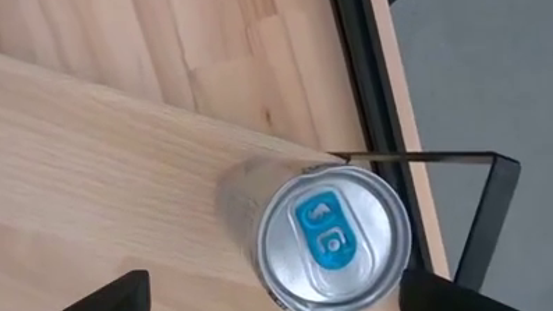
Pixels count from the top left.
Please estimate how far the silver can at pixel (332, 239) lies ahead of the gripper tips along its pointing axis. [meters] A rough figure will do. approximately 0.04 m
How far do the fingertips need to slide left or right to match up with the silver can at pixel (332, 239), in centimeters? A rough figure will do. right by 2 cm
